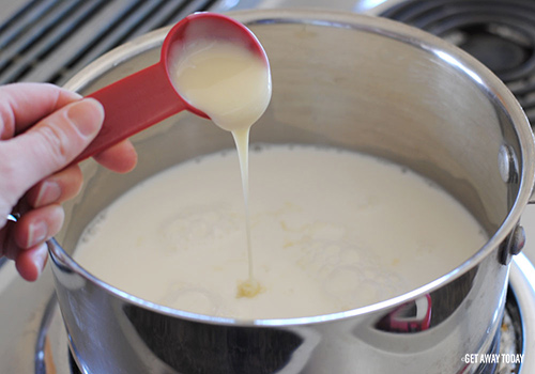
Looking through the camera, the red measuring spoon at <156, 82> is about 0.370 meters away.
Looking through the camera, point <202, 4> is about 0.489 meters away.
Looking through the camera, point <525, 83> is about 0.464 meters away.
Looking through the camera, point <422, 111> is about 0.458 meters away.
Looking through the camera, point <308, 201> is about 0.474 meters away.
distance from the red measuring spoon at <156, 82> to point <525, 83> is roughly 0.184 meters
